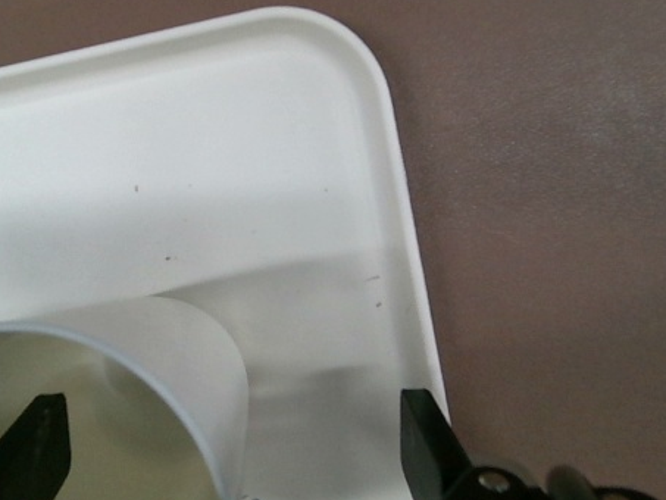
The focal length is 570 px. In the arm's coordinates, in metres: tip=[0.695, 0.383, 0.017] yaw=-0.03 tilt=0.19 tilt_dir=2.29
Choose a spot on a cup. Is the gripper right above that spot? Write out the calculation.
Cup: pixel (149, 374)
Spot straight below the gripper: (235, 400)
Gap right in the picture ≈ -0.008 m
Gap up in the picture ≈ 0.023 m
Picture right, in the arm's axes = (cos(yaw), sin(yaw)) = (cos(-0.03), sin(-0.03)) = (1.000, -0.030)
Picture up, in the arm's axes = (-sin(yaw), cos(yaw)) = (0.030, 1.000)
Move = gap right * picture right + gap up * picture up = -0.008 * (1.000, -0.030) + 0.023 * (0.030, 1.000) = (-0.007, 0.023) m
Target = tip + move = (0.695, 0.383) + (-0.007, 0.023) = (0.688, 0.406) m
Distance to move = sqrt((-0.007)^2 + 0.023^2) = 0.024 m
Lined up (within 0.02 m)? 0.024 >= 0.02, so no
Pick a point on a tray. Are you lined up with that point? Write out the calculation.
Tray: pixel (212, 165)
Spot straight below the gripper: (235, 400)
Gap right in the picture ≈ -0.009 m
Gap up in the picture ≈ 0.070 m
Picture right, in the arm's axes = (cos(yaw), sin(yaw)) = (cos(-0.03), sin(-0.03)) = (1.000, -0.030)
Picture up, in the arm's axes = (-sin(yaw), cos(yaw)) = (0.030, 1.000)
Move = gap right * picture right + gap up * picture up = -0.009 * (1.000, -0.030) + 0.070 * (0.030, 1.000) = (-0.007, 0.070) m
Target = tip + move = (0.695, 0.383) + (-0.007, 0.070) = (0.688, 0.453) m
Distance to move = sqrt((-0.007)^2 + 0.070^2) = 0.070 m
Lined up (within 0.02 m)? 0.070 >= 0.02, so no
